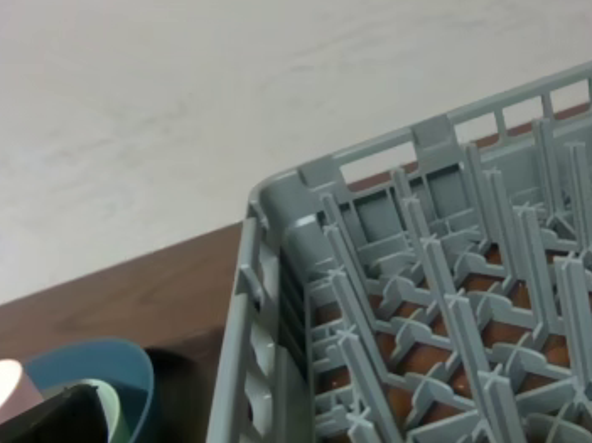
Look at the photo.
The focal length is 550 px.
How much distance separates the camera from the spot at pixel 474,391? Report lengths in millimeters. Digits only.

266

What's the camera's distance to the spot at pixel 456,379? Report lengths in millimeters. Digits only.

309

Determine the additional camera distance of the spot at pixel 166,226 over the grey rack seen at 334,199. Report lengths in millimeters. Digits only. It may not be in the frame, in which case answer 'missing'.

215

